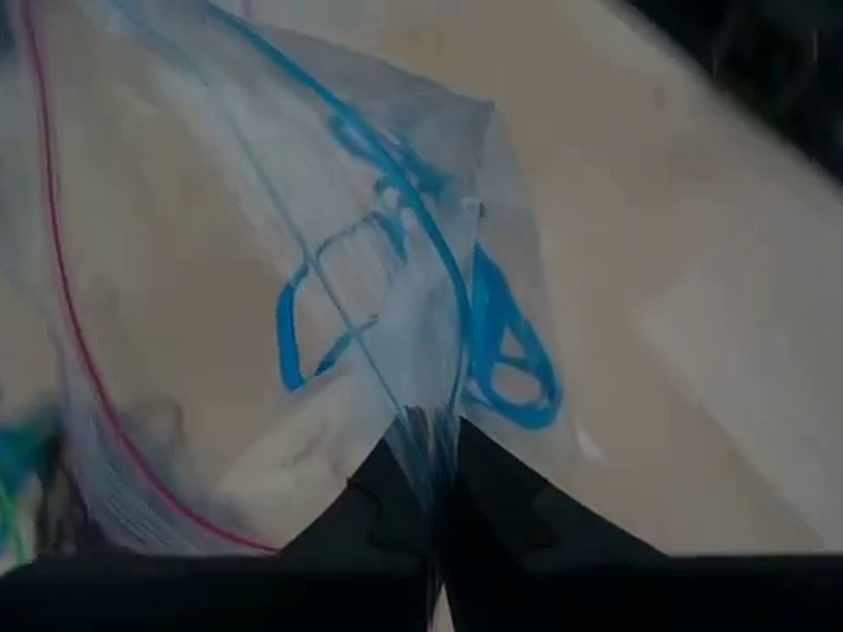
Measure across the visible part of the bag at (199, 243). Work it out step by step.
Actual size ≈ 29.2 cm
Edge pixels: (28, 292), (511, 157)
Size in the image = √((511 - 28)² + (292 - 157)²) = 502 px
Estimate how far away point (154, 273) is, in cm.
33.3
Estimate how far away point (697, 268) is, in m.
0.275
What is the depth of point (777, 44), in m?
0.261
